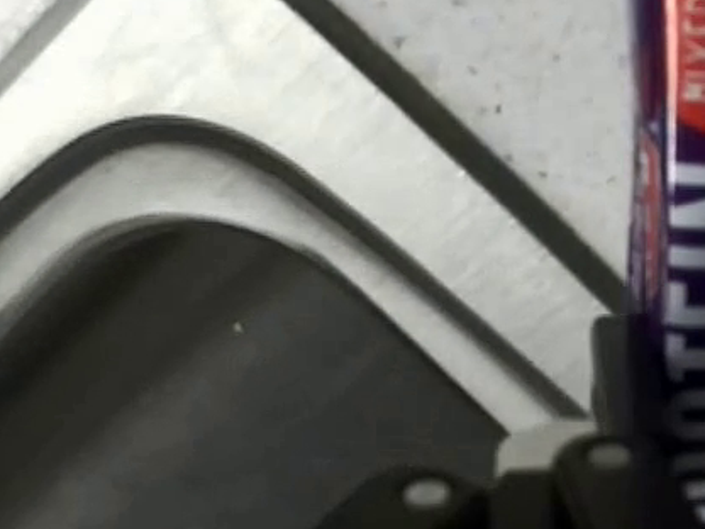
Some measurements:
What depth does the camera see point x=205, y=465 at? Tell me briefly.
Approximately 48.7 cm.
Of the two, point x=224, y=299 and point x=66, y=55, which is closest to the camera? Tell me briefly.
Point x=66, y=55 is nearer the lens.
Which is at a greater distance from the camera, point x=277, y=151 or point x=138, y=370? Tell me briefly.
Point x=138, y=370, by depth.
